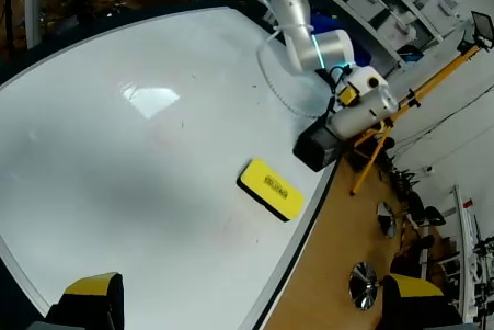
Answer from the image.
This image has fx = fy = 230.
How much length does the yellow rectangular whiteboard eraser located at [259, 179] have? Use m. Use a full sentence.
Judging from the image, the yellow rectangular whiteboard eraser located at [259, 179] is about 0.111 meters long.

